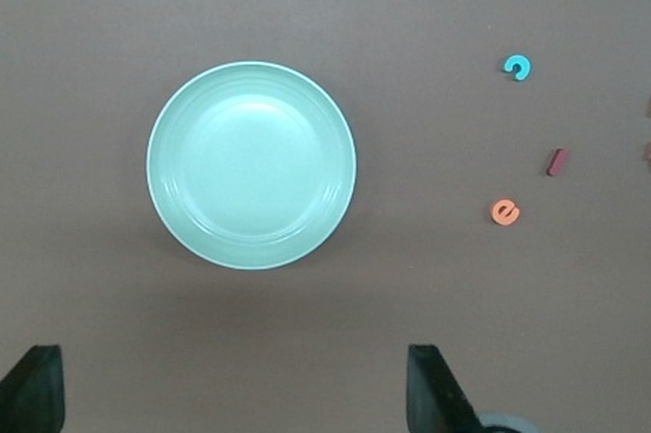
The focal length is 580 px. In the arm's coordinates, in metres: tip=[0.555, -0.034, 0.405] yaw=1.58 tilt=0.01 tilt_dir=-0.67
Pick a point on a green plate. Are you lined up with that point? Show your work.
Green plate: pixel (250, 161)
Spot straight below the gripper: (265, 162)
Error right in the image ≈ -0.015 m
Error up in the image ≈ 0.001 m
Image right, in the arm's axes = (cos(yaw), sin(yaw)) = (cos(1.58), sin(1.58)) = (-0.009, 1.000)
Image up, in the arm's axes = (-sin(yaw), cos(yaw)) = (-1.000, -0.009)
Move = error right * image right + error up * image up = -0.015 * (-0.009, 1.000) + 0.001 * (-1.000, -0.009) = (-0.001, -0.015) m
Target = tip + move = (0.555, -0.034) + (-0.001, -0.015) = (0.554, -0.049) m
Length of the move = sqrt((-0.001)^2 + (-0.015)^2) = 0.015 m
Lined up (within 0.02 m)? 0.015 < 0.02, so yes
